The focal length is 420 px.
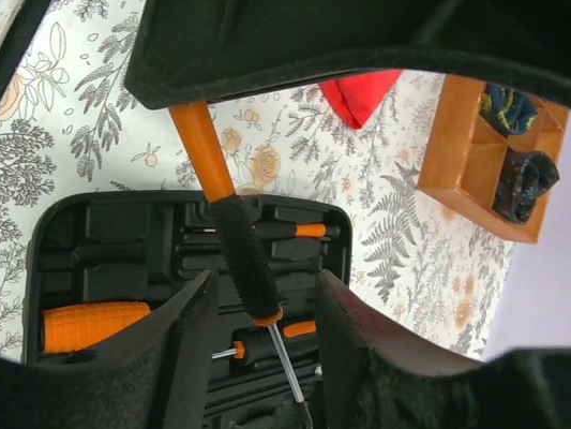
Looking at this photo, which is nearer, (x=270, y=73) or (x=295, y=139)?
(x=270, y=73)

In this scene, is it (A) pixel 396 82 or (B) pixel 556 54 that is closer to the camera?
(B) pixel 556 54

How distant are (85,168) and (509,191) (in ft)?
1.498

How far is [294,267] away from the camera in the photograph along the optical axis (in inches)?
13.53

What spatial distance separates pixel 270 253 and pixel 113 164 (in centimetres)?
13.2

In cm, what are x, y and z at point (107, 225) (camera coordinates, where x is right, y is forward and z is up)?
(-10.4, 24.1, -0.7)

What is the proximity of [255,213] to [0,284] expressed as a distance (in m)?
0.164

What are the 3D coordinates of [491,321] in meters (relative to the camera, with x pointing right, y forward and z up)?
(0.324, 0.668, -0.169)

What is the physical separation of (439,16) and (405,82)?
0.405m

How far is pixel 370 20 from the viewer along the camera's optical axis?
8.1 centimetres

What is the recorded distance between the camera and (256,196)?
30.5 cm

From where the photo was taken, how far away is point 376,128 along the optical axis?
1.400 ft

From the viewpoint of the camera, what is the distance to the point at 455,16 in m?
0.070

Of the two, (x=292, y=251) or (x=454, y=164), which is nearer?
(x=292, y=251)

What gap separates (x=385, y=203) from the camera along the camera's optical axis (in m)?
0.451

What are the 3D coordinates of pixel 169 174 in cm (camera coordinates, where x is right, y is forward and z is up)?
(-8.0, 28.9, 2.8)

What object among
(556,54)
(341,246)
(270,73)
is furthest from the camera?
(341,246)

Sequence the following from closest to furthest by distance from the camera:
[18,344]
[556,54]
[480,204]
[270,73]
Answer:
1. [556,54]
2. [270,73]
3. [18,344]
4. [480,204]

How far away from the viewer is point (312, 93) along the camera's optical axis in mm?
365

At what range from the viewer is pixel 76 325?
23.0 cm

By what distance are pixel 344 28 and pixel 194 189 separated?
0.232m

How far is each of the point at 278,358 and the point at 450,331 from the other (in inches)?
13.44

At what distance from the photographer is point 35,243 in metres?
0.211
